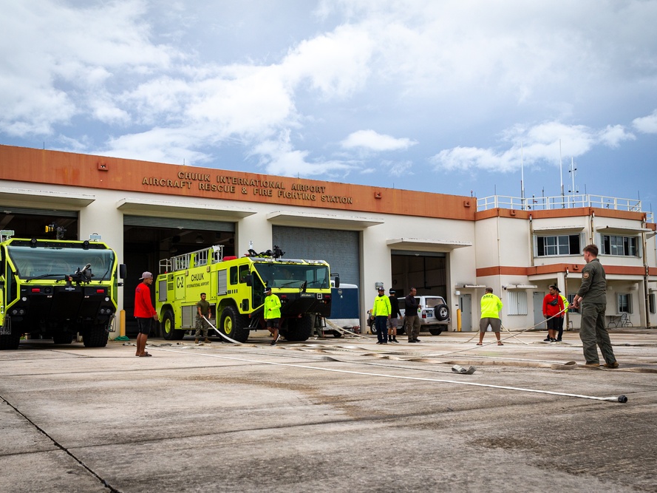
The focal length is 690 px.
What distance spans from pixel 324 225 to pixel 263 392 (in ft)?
85.5

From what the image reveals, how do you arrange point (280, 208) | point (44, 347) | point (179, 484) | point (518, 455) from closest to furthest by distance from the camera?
point (179, 484) < point (518, 455) < point (44, 347) < point (280, 208)

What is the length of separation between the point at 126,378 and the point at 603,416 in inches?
224

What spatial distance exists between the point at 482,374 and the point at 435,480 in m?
5.43

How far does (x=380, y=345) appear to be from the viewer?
19464mm

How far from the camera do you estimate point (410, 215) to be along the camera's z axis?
36.2 m

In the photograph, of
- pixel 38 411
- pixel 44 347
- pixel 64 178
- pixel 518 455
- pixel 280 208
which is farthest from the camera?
pixel 280 208

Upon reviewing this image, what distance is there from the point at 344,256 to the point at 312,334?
10840mm

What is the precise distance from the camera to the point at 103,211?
2753cm

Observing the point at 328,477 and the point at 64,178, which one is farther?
the point at 64,178

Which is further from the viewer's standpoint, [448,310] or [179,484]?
[448,310]

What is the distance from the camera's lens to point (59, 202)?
2632cm

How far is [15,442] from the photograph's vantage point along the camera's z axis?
4323mm

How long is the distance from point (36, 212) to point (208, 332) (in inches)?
340

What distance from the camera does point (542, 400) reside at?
603 cm

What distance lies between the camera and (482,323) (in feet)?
61.1

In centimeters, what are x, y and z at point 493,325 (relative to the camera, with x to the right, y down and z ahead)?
(438, 210, 1848)

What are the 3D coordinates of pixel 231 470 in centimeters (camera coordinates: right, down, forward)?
(-50, 116, 358)

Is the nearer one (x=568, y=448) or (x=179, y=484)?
(x=179, y=484)

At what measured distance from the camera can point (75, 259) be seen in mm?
17458

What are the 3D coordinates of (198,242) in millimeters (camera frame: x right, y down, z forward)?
(-6811, -232, 36173)

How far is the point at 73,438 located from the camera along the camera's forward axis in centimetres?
445

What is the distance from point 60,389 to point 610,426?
541 centimetres
